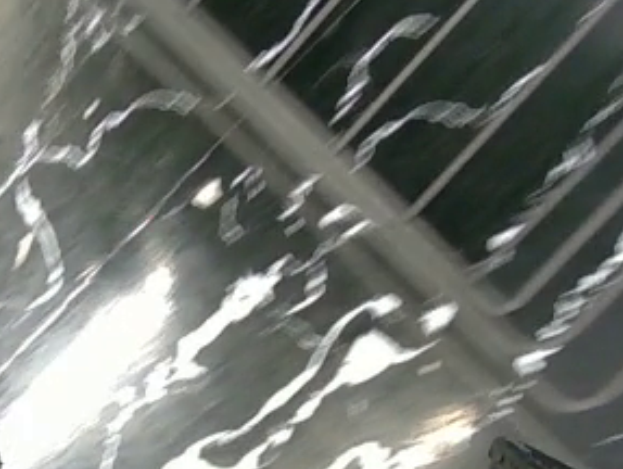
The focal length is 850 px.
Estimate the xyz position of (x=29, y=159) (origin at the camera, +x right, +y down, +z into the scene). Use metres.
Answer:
(-0.093, -0.025, 0.280)

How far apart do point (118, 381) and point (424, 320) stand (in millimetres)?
110

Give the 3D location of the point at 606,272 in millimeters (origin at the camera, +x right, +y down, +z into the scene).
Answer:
(102, 14, 304)

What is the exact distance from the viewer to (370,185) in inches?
11.49

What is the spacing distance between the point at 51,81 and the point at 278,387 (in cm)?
12.8

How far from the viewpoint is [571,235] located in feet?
0.99

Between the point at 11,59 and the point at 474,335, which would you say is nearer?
the point at 11,59

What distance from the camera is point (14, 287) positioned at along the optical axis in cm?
28.5

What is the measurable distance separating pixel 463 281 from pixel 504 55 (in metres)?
0.07

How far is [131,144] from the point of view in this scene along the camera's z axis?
282 mm

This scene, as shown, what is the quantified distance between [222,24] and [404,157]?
73 millimetres

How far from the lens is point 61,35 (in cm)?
27.5

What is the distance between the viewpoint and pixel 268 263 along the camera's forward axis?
0.29m

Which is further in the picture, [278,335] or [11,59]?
[278,335]

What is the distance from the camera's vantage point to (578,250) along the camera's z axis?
30.2cm

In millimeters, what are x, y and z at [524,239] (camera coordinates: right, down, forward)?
(73, 3, 300)

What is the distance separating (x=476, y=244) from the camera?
0.979ft

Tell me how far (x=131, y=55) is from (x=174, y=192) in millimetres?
45

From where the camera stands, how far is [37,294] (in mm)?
286

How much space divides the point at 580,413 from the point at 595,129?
10.1 cm
